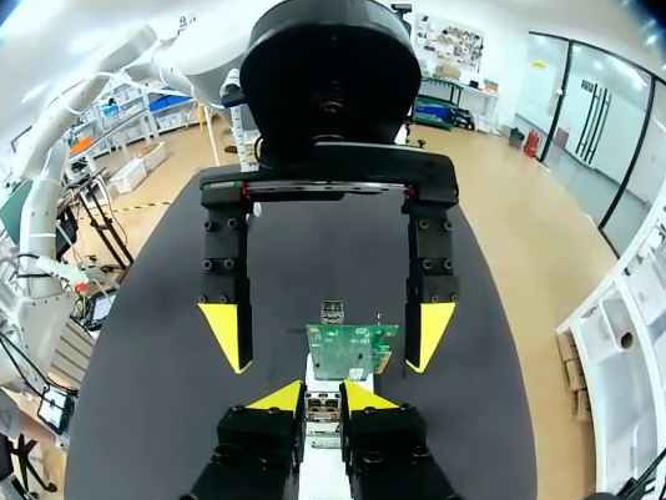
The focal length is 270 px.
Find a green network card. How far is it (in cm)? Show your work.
Location: (352, 348)
Edges: (309, 352), (390, 352)
Apparent size = 390 - 309 = 81 px
Real size: about 6.8 cm
Distance from the camera = focal length * real size / apparent size = 270 * 6.8 / 81 = 22.7 cm
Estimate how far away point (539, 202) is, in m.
1.95
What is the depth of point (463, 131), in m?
3.01
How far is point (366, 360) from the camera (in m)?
0.23
